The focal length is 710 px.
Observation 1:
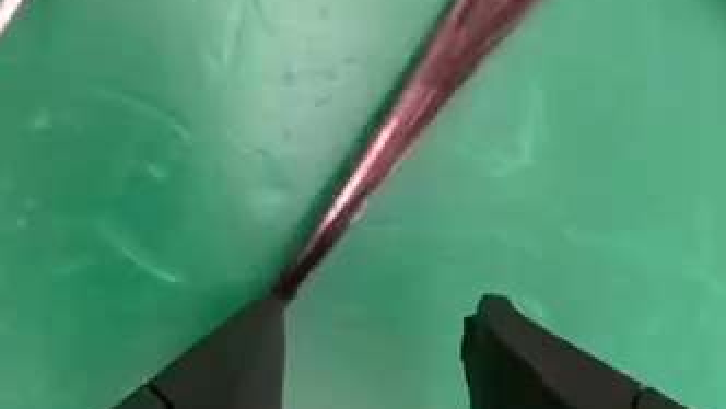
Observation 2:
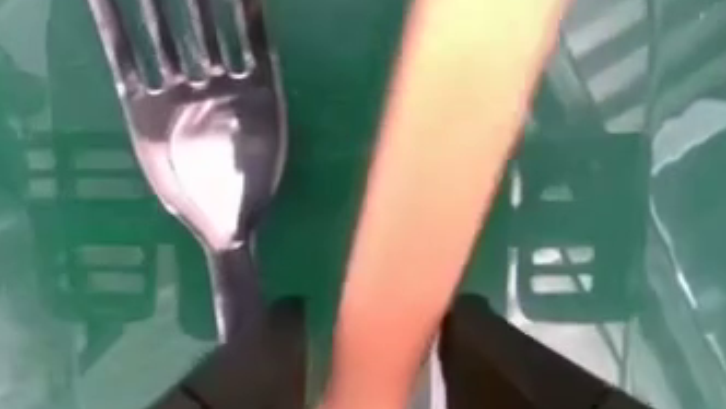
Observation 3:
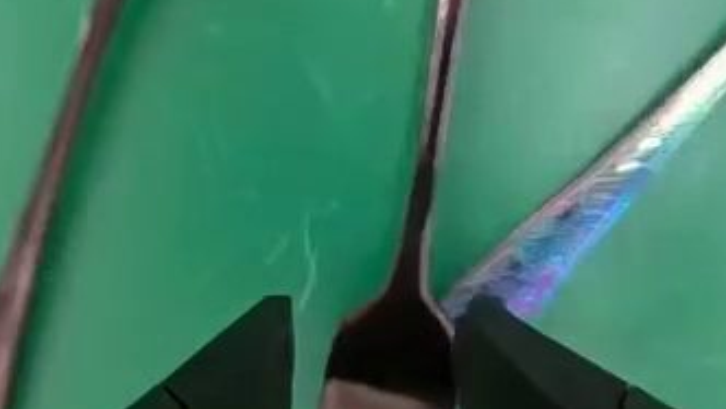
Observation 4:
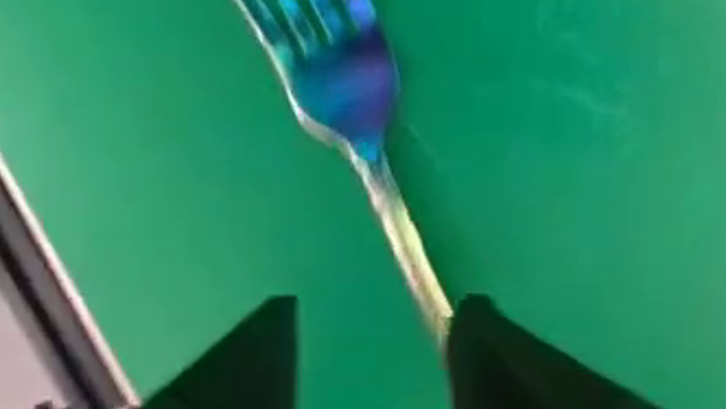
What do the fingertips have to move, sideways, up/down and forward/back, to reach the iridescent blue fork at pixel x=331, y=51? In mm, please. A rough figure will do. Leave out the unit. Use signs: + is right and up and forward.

-6, 33, 64

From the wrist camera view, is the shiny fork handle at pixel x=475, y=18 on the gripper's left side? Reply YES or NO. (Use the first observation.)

NO

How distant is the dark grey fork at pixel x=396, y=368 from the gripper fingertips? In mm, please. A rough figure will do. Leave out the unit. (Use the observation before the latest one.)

35

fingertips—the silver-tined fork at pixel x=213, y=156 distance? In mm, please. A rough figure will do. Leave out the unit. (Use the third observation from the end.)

38

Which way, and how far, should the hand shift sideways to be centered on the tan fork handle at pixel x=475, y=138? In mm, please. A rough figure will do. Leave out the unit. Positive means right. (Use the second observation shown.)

10

